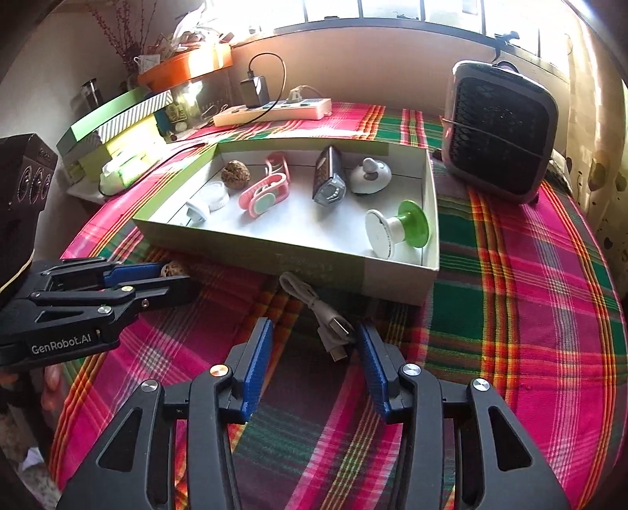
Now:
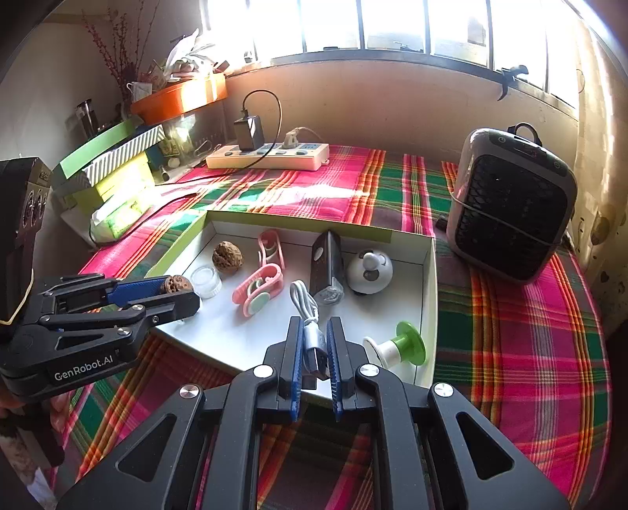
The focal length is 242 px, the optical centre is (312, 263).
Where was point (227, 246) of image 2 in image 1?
[236, 163]
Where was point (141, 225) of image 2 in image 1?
[151, 174]
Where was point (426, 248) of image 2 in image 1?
[423, 159]
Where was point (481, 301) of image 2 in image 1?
[480, 210]
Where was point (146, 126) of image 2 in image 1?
[154, 93]
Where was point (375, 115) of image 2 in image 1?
[374, 76]
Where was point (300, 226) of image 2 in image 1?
[304, 147]
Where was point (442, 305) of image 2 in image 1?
[441, 208]
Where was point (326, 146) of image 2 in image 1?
[328, 100]
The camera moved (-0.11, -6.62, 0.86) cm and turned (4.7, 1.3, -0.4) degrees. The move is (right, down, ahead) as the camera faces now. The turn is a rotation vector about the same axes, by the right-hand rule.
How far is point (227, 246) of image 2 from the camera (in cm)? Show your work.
Match in image 1: (236, 163)
Lens distortion: too large to triangulate
Estimated depth ~ 21.4 cm
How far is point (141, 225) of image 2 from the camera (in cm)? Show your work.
Match in image 1: (151, 174)
Lens distortion: too large to triangulate
Estimated depth ~ 32.5 cm
